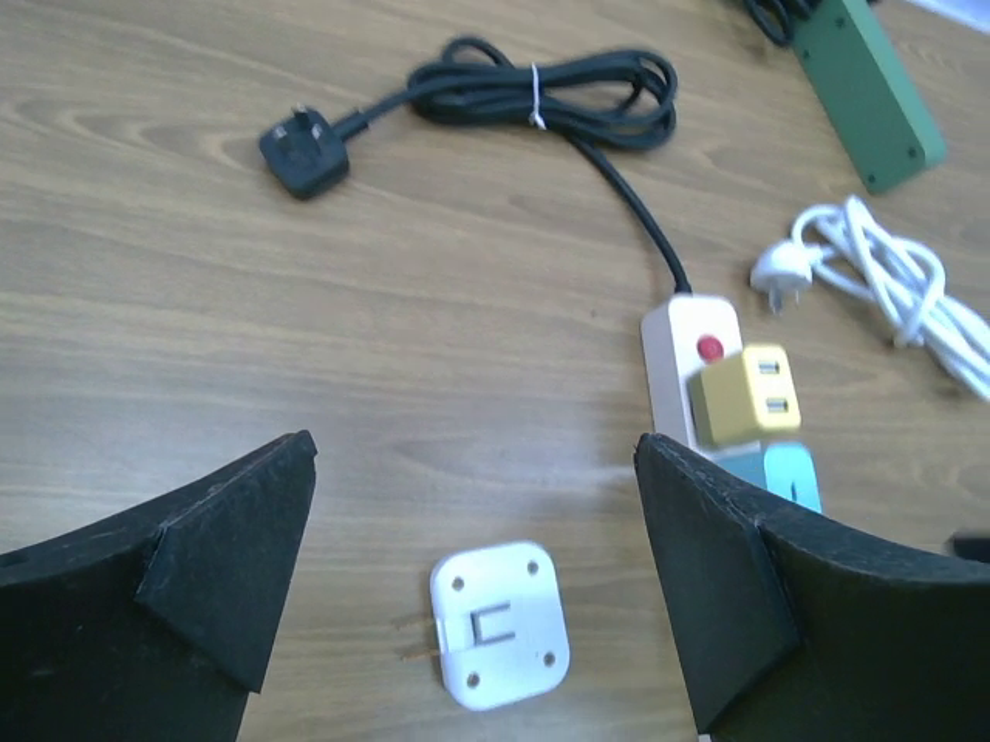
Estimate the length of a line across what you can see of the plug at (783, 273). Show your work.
True size ~ 3.8 cm
Opposite edges: (764, 292), (808, 249)
Size in pixels = sqrt((808 - 764)**2 + (292 - 249)**2) = 62 px
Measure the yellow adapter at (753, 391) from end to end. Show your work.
True size ~ 4.8 cm
Opposite edges: (692, 406), (792, 383)
Size in pixels = sqrt((792 - 692)**2 + (406 - 383)**2) = 103 px
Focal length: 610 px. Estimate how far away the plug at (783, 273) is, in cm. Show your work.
Distance = focal length * true size / size in pixels = 610 * 3.8 / 62 = 37.4 cm
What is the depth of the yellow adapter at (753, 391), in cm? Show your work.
Distance = focal length * true size / size in pixels = 610 * 4.8 / 103 = 28.4 cm
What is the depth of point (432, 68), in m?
0.327
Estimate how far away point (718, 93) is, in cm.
43.1
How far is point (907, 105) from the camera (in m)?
0.421
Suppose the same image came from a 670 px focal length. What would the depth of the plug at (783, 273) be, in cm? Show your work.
Distance = focal length * true size / size in pixels = 670 * 3.8 / 62 = 41.1 cm
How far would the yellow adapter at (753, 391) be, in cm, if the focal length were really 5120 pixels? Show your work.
Distance = focal length * true size / size in pixels = 5120 * 4.8 / 103 = 238.6 cm
